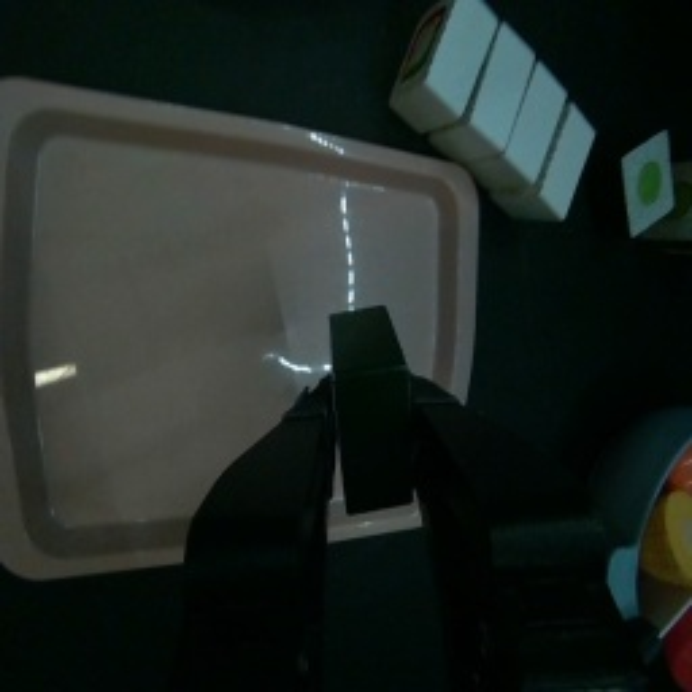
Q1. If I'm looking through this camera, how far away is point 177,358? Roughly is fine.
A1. 19 centimeters, roughly.

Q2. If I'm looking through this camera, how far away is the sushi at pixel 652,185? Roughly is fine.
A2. 24 centimeters, roughly.

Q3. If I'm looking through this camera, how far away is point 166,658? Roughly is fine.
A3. 21 centimeters, roughly.

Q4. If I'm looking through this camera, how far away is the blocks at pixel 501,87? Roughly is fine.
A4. 18 centimeters, roughly.

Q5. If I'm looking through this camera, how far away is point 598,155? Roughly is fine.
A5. 25 centimeters, roughly.

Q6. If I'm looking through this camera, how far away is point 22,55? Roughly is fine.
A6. 16 centimeters, roughly.

